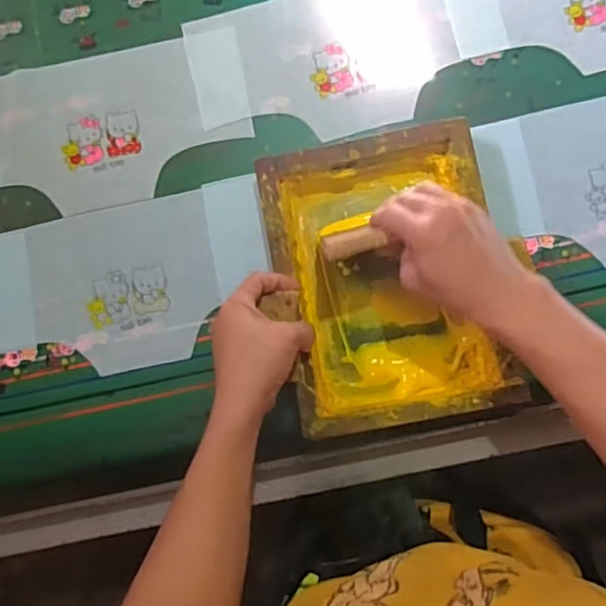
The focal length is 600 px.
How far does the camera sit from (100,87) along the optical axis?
2.086 feet

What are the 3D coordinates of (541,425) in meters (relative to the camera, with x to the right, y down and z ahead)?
(0.224, 0.116, 0.563)

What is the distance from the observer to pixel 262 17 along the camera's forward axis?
24.68 inches

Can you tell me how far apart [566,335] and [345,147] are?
264mm

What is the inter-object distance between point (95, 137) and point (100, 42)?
10.6 cm

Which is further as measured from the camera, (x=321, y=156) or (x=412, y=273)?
(x=321, y=156)

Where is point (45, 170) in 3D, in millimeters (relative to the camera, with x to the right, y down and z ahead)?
(-270, -139, 628)

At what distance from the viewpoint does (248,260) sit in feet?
1.98

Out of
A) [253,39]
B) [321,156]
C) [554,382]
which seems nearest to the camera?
[554,382]

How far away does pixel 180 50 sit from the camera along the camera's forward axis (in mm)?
634

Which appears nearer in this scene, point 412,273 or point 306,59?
point 412,273

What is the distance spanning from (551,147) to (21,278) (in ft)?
1.80

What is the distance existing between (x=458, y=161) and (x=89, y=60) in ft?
1.32

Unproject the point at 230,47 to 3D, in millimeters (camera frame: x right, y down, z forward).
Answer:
(-76, -267, 626)

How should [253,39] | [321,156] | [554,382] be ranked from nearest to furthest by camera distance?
[554,382] < [321,156] < [253,39]

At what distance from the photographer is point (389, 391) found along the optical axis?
22.70 inches

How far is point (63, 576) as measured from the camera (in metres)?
1.53

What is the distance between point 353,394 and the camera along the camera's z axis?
578mm

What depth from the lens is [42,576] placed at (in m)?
1.49

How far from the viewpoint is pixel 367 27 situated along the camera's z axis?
0.63m

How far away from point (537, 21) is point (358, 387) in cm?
41.2

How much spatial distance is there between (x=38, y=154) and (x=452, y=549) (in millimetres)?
559

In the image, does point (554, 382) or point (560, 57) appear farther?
point (560, 57)
